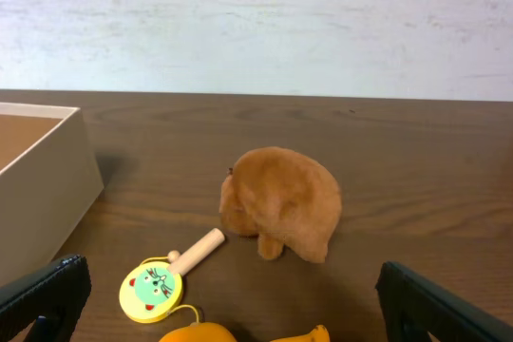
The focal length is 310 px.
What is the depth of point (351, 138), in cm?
45.6
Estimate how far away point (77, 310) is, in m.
0.091
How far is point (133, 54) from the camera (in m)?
0.560
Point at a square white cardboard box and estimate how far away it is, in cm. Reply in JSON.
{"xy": [17, 184], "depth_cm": 23.4}
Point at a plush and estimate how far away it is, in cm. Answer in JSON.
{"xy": [281, 196], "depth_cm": 24.6}
